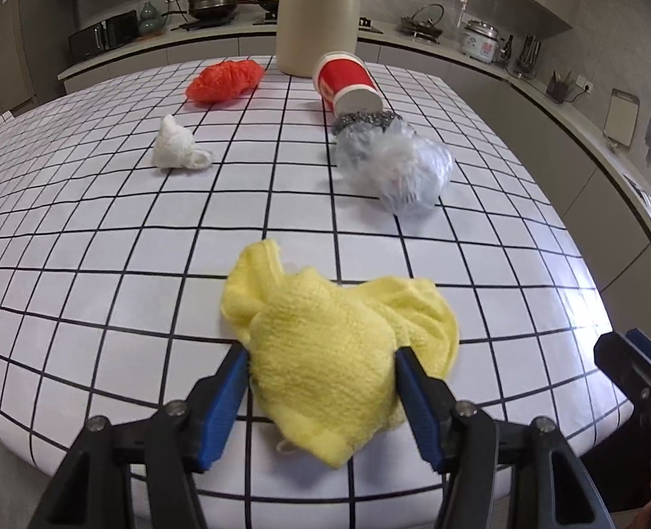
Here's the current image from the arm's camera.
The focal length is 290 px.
- Would you say the spot at pixel column 205, row 343 is behind the spot at pixel column 214, row 444, depth-wise, from the camera's view? True or false?
- true
- How far off is the spot at pixel column 507, row 471 from whoever took this picture in cm?
- 10 centimeters
- How far would I have to move to get from the tipped red paper cup @ column 346, row 84 to the checked table @ column 89, row 258 in a straight line in cm?
- 27 centimeters
- Find the distance between the white tissue wad @ column 177, row 151 and the camera. (Unit: cm)
- 20 centimeters
